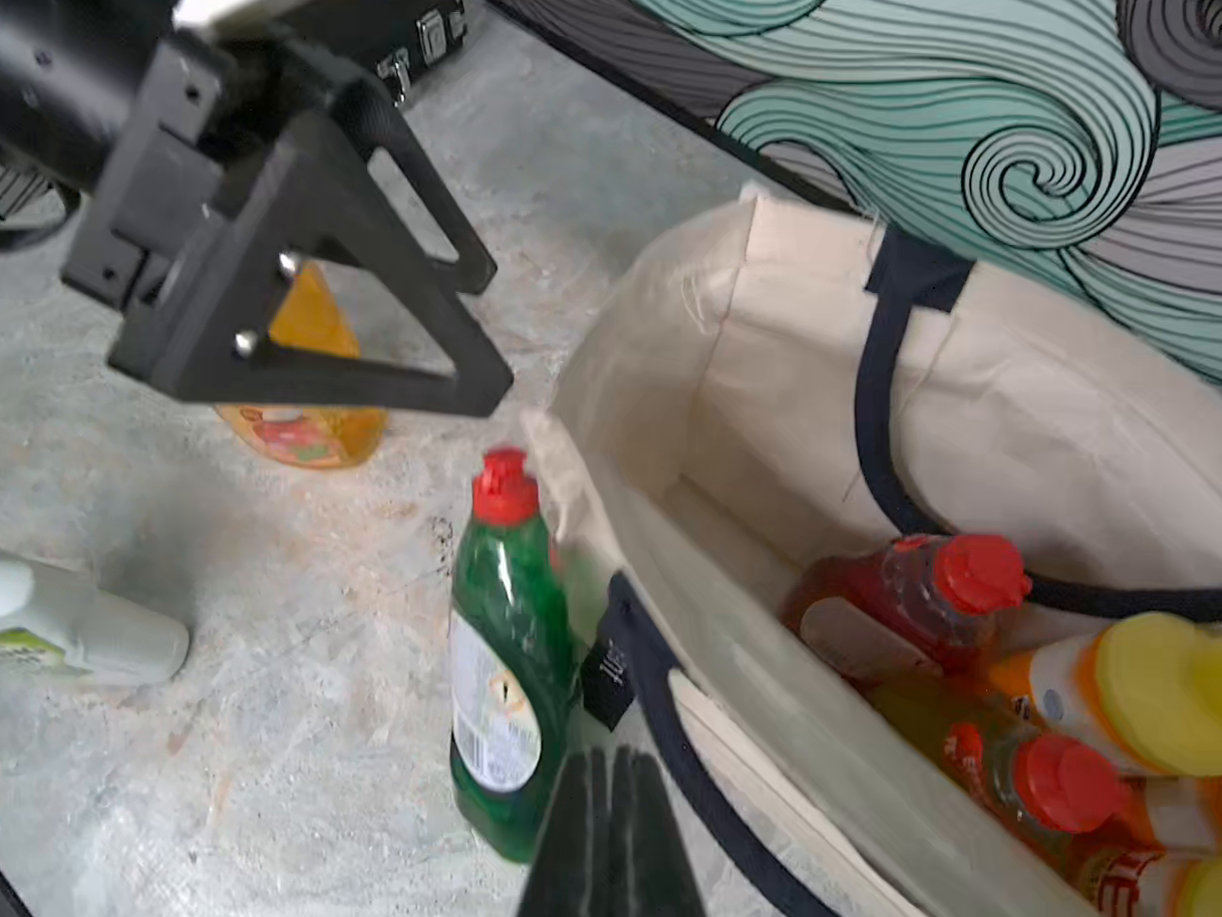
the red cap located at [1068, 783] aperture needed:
1.3 in.
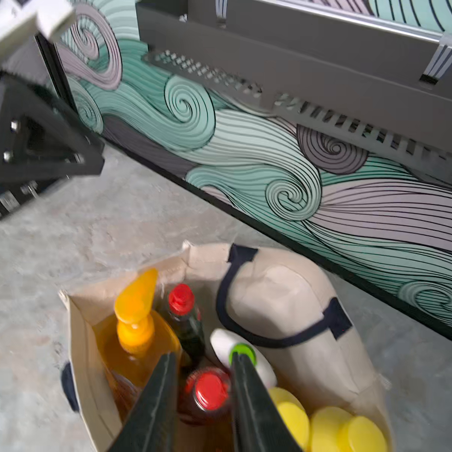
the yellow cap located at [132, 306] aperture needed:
1.2 in.
